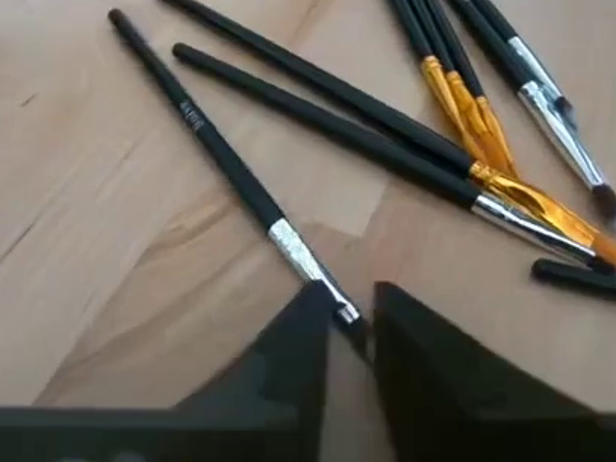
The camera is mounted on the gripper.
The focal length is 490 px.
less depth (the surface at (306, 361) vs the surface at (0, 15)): the surface at (306, 361)
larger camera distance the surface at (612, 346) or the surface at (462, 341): the surface at (612, 346)
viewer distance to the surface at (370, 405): 3.5 inches
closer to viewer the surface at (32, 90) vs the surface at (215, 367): the surface at (215, 367)
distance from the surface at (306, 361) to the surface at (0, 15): 5.6 inches
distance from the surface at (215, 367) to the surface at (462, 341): 1.8 inches
